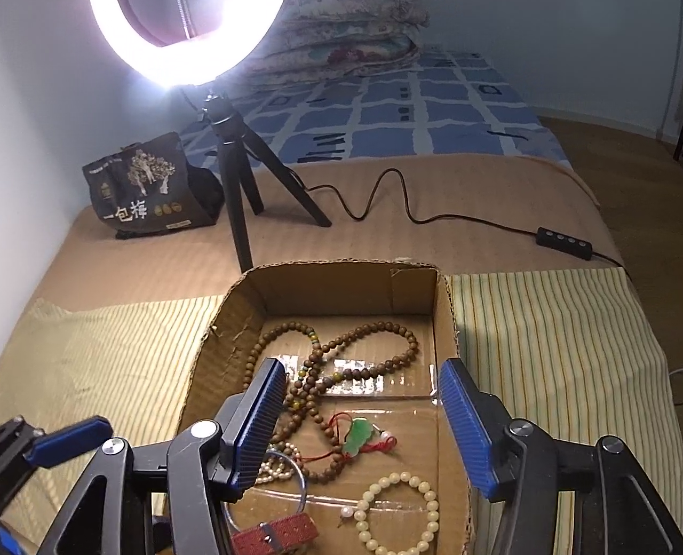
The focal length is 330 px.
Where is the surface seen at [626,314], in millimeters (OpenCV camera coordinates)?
(270, 35, 224)

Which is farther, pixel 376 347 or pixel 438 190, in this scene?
pixel 438 190

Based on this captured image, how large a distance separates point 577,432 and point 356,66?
1047 millimetres

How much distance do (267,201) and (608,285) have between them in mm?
442

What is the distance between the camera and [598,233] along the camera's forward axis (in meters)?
0.309

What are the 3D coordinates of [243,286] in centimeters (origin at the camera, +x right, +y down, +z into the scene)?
(-8.1, 0.8, 26.4)

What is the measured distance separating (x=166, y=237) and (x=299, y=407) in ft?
1.192

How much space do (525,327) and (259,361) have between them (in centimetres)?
23.0

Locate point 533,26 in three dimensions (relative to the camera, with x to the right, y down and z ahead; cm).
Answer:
(80.9, -110.1, 92.9)

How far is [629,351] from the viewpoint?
201mm

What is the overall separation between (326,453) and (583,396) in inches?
8.01

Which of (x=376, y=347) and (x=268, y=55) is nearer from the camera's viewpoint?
(x=376, y=347)

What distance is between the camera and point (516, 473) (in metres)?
0.059

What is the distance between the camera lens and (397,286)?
0.254 meters

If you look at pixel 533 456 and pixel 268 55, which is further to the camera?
pixel 268 55

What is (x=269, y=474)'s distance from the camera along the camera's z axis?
0.207 metres

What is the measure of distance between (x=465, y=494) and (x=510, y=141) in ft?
1.812

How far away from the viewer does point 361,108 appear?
68.7 centimetres

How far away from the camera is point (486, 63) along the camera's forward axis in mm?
913

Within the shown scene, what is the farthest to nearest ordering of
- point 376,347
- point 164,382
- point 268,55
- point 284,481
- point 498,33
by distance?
point 498,33, point 268,55, point 164,382, point 376,347, point 284,481

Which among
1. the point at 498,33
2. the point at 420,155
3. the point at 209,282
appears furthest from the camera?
the point at 498,33

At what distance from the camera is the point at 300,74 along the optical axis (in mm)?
905

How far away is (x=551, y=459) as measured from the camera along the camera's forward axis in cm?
5.7
